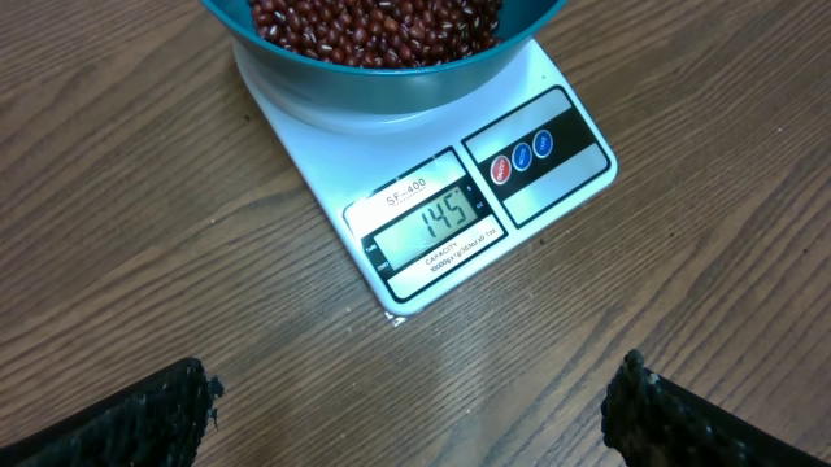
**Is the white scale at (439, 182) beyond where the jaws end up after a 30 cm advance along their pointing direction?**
no

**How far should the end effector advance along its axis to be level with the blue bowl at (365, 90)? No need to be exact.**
Roughly 0.09 m ahead of the tips.

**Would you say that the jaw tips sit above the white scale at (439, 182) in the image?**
No.

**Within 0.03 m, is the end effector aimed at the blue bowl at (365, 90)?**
no

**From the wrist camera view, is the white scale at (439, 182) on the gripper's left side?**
no

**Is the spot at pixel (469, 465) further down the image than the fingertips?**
Yes.

